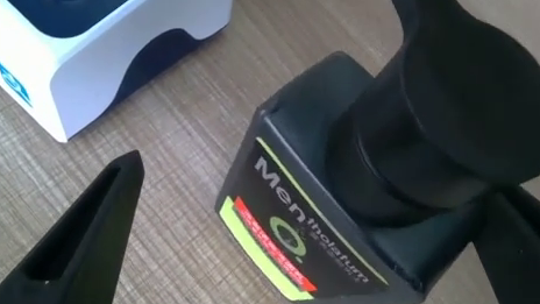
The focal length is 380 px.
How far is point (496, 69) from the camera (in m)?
0.07
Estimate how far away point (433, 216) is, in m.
0.09
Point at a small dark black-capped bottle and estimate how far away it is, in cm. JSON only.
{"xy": [376, 154], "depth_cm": 7.4}
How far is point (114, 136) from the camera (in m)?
0.18
